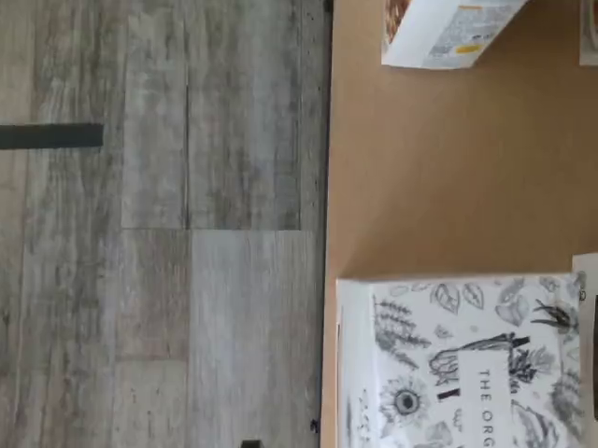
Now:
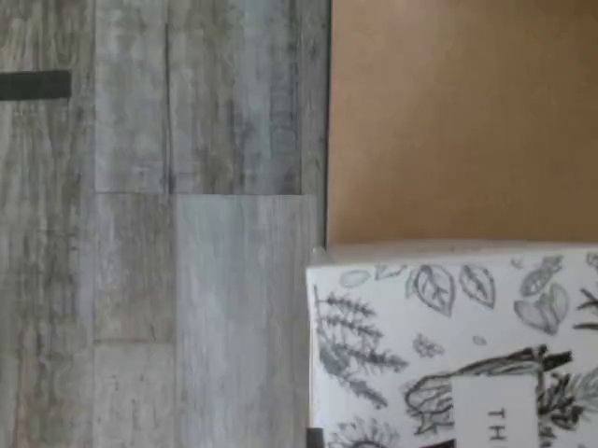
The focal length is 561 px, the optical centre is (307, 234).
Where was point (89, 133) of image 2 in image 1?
[117, 176]
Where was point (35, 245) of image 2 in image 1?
[65, 272]
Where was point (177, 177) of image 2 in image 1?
[193, 215]
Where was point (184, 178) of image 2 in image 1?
[199, 216]
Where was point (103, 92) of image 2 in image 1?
[130, 142]
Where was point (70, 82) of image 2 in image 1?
[102, 133]
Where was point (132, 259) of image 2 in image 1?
[152, 285]
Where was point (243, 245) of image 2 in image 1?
[249, 273]
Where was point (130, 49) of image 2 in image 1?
[155, 106]
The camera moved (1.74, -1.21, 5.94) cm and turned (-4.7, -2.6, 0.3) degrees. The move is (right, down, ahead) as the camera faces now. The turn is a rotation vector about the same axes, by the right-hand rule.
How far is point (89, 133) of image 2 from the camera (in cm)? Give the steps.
Match in image 1: (117, 176)
Lens distortion: small
Corrected for the turn = (117, 176) rotated by (4.7, 2.6, -0.3) degrees = (143, 131)
Shift in x = 143 − 89 = 54 px
Pixels from centre = 143 − 307 = -164 px
Depth = (focal length × move right − pixels from centre × move ahead) ÷ shift = (561 × 1.74 − (-164) × 5.94) ÷ 54 = (976.14 − (-974.16)) ÷ 54 = 1950.3 ÷ 54 = 36.1 cm
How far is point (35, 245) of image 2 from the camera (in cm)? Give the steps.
Match in image 1: (65, 272)
Lens distortion: small
Corrected for the turn = (65, 272) rotated by (4.7, 2.6, -0.3) degrees = (95, 227)
Shift in x = 95 − 35 = 60 px
Pixels from centre = 95 − 307 = -212 px
Depth = (focal length × move right − pixels from centre × move ahead) ÷ shift = (561 × 1.74 − (-212) × 5.94) ÷ 60 = (976.14 − (-1259.28)) ÷ 60 = 2235.42 ÷ 60 = 37.3 cm
